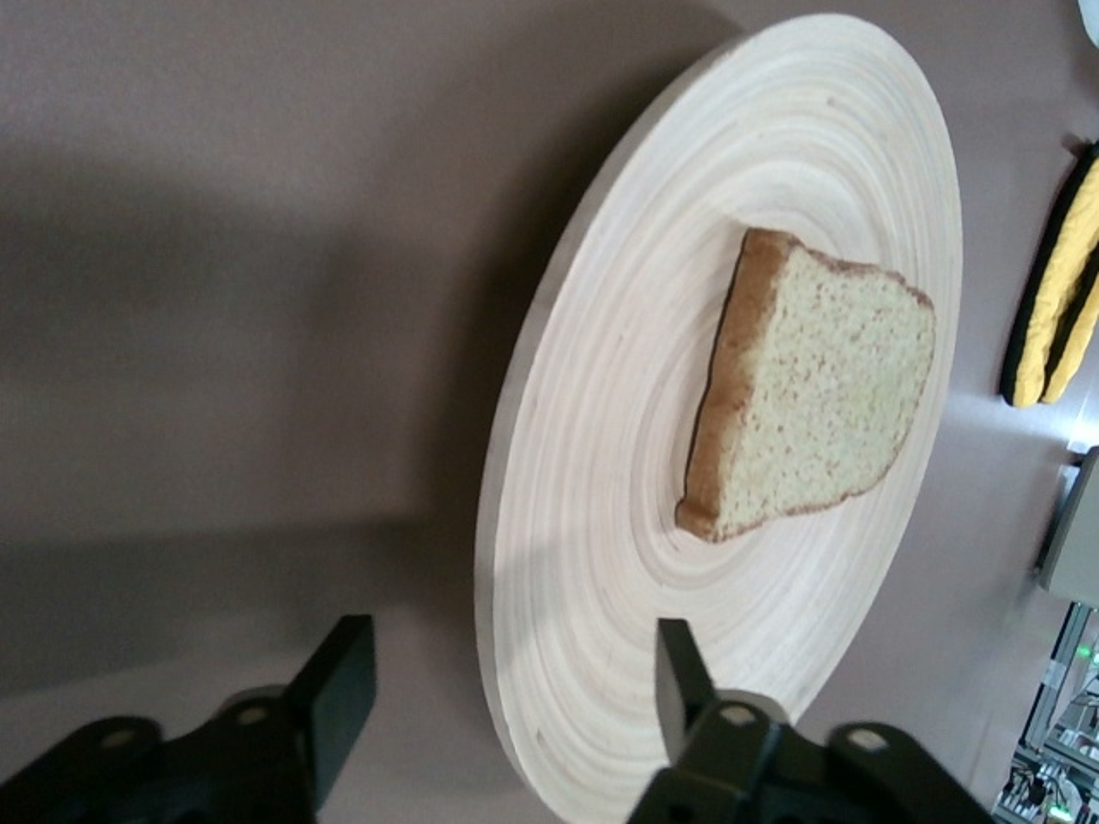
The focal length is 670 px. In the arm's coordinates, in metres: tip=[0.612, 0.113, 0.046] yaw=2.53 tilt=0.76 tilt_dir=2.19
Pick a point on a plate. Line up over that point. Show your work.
Plate: at (807, 129)
Spot straight below the gripper: (483, 647)
Gap right in the image ≈ 0.150 m
Gap up in the image ≈ 0.132 m
Image right, in the arm's axes = (cos(yaw), sin(yaw)) = (cos(2.53), sin(2.53)) = (-0.819, 0.574)
Image up, in the arm's axes = (-sin(yaw), cos(yaw)) = (-0.574, -0.819)
Move = gap right × image right + gap up × image up = 0.150 × (-0.819, 0.574) + 0.132 × (-0.574, -0.819) = (-0.199, -0.022) m
Goal = tip + move = (0.612, 0.113) + (-0.199, -0.022) = (0.413, 0.091) m
Distance to move = √((-0.199)² + (-0.022)²) = 0.200 m
Lined up to begin with (within 0.02 m)? 0.200 ≥ 0.02, so no
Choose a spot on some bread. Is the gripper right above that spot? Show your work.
Bread: at (826, 342)
Spot straight below the gripper: (483, 647)
Gap right in the image ≈ 0.176 m
Gap up in the image ≈ 0.054 m
Image right, in the arm's axes = (cos(yaw), sin(yaw)) = (cos(2.53), sin(2.53)) = (-0.819, 0.574)
Image up, in the arm's axes = (-sin(yaw), cos(yaw)) = (-0.574, -0.819)
Move = gap right × image right + gap up × image up = 0.176 × (-0.819, 0.574) + 0.054 × (-0.574, -0.819) = (-0.175, 0.057) m
Goal = tip + move = (0.612, 0.113) + (-0.175, 0.057) = (0.437, 0.170) m
Distance to move = √((-0.175)² + 0.057²) = 0.184 m
Lined up (within 0.02 m)? 0.184 ≥ 0.02, so no
